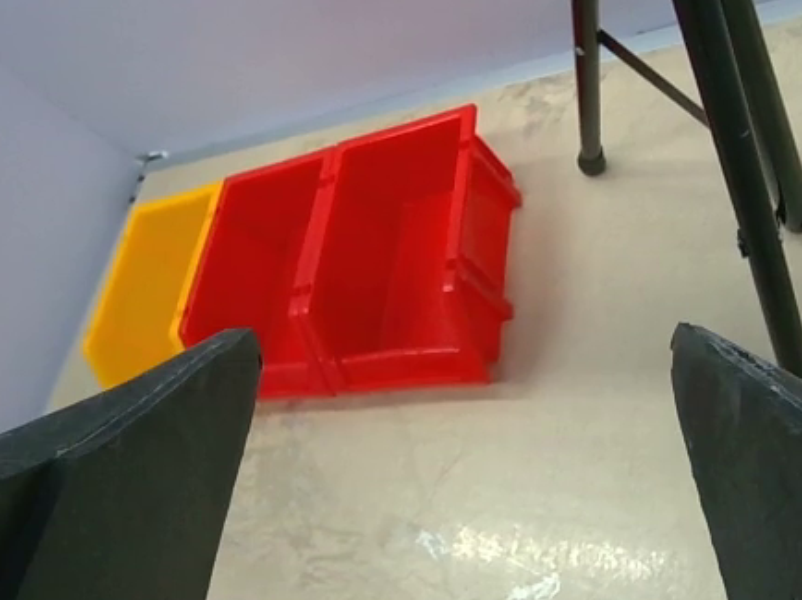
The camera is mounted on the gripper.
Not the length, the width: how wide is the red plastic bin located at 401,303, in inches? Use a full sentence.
The red plastic bin located at 401,303 is approximately 5.1 inches in width.
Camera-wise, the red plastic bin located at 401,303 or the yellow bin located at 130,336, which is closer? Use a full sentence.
Comparing the red plastic bin located at 401,303 with the yellow bin located at 130,336, the nearer to the camera is the red plastic bin.
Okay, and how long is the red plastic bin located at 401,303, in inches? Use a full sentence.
The span of the red plastic bin located at 401,303 along its longest direction is 7.2 inches.
